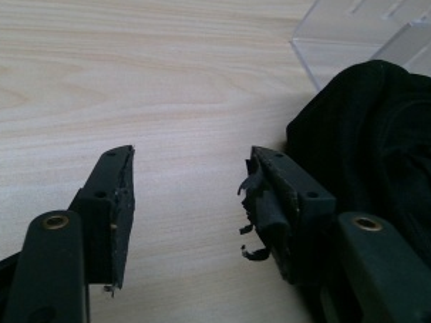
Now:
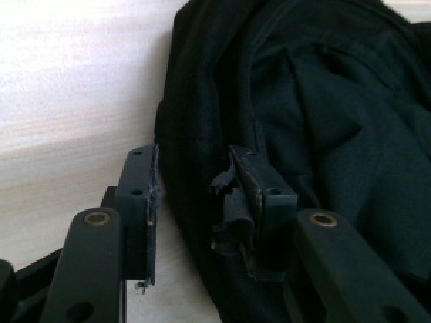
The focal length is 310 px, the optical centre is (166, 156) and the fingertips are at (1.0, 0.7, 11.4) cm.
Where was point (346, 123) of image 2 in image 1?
out of view
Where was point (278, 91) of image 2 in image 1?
[410, 187]
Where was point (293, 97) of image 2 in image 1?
[430, 192]
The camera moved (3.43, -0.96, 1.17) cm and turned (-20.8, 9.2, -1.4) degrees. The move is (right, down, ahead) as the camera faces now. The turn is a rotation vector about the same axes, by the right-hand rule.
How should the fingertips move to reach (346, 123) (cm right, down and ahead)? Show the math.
Same point in image 1: out of view, so can't triangulate
Estimated depth ≈ 13.4 cm
Right of the camera = (x − centre x) × depth / focal length = (346 − 166) × 13.4 / 310 = 7.8 cm
Down from the camera = (y − centre y) × depth / focal length = (123 − 156) × 13.4 / 310 = -1.4 cm
Offset = (right, down, depth) − fingertips = (7.8, -1.4, 13.4) − (1.0, 0.7, 11.4) = (6.8, -2.1, 2.0) cm
Between the fingers? no
